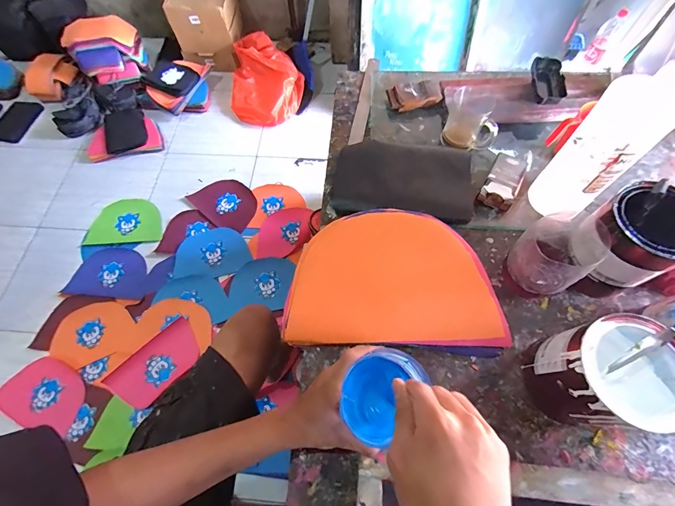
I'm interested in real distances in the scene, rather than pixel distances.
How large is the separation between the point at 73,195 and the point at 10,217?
10.47 inches

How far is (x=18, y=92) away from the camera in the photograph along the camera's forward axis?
1.75 m

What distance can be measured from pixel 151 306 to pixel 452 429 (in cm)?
120.2

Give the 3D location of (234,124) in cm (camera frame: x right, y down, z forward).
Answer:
(-47.2, -59.0, 153.5)

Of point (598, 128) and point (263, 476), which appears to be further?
point (263, 476)

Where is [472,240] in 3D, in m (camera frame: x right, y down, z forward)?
(0.220, -0.020, 0.544)

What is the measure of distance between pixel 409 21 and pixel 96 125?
1.49 m

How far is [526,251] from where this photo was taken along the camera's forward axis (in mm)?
450

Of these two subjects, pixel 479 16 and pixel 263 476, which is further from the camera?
pixel 479 16

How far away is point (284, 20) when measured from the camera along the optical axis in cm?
161.6

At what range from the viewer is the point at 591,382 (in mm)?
331

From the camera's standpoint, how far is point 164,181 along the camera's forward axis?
1413 millimetres

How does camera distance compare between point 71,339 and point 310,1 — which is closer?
point 71,339

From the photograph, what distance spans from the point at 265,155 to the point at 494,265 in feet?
3.91

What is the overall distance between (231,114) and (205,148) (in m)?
0.23

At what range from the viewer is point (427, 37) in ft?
4.37

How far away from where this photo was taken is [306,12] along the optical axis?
4.846 feet

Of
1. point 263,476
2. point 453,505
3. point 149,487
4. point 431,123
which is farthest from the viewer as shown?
point 263,476

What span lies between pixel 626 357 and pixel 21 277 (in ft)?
5.80

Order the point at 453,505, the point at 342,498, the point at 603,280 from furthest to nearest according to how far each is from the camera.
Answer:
the point at 603,280 > the point at 342,498 > the point at 453,505

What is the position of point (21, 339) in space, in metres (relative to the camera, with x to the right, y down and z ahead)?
(-1.104, 0.304, 1.168)

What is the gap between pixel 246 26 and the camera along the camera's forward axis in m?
1.66

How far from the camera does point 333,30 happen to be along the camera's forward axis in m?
1.59
